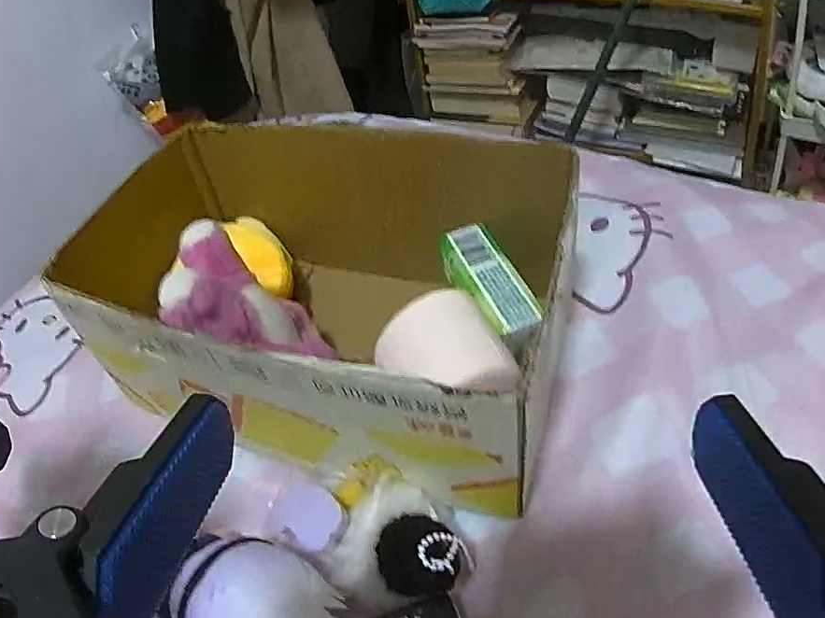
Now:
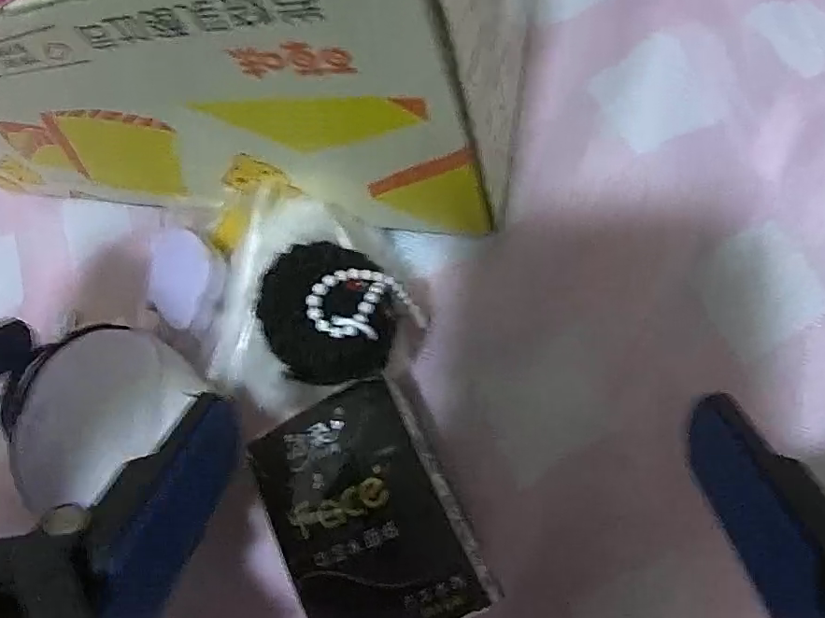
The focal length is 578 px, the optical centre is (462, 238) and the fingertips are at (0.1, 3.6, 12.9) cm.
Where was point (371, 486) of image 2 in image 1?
out of view
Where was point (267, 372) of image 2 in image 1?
[375, 584]
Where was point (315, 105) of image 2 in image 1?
[439, 447]
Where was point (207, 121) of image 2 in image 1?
[366, 437]
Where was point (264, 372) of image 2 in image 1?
[373, 585]
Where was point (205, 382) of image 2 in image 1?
[330, 586]
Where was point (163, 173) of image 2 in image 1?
[307, 448]
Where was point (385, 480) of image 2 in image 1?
out of view
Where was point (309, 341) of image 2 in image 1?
[415, 570]
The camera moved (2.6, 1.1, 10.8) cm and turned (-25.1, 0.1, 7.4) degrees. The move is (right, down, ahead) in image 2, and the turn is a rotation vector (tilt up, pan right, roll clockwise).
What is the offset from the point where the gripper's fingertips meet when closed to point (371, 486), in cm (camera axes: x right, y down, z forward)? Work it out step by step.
Match in image 1: out of view, so can't triangulate
Depth ≈ 12.5 cm
Right of the camera ≈ -2.1 cm
Down from the camera ≈ 5.8 cm
From the fingertips = (right, down, depth) - fingertips = (-2.1, 5.8, 12.5) - (0.1, 3.6, 12.9) = (-2.2, 2.2, -0.4) cm
Is that point where the fingertips would close? no
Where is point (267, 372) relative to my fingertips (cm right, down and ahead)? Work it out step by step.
Match in image 1: (375, 584)
Lens distortion: noticeable, but triangulation still works here
With the camera's turn undone = (375, 584) rotated by (25.1, -0.1, -7.4) degrees = (410, 304)
Parallax in x = 410 - 267 = 143 px
Pixels from centre = 410 - 462 = -52 px
Depth = (focal length · move right - pixels from centre · move ahead) / parallax = (578 · 2.6 - (-52) · 10.8) / 143 = (1502.8 - (-561.6)) / 143 = 2064.4 / 143 = 14.4 cm
Right of the camera ≈ -5.2 cm
Down from the camera ≈ 3.5 cm
From the fingertips = (right, down, depth) - fingertips = (-5.2, 3.5, 14.4) - (0.1, 3.6, 12.9) = (-5.3, -0.1, 1.5) cm
Is that point where the fingertips would close? no
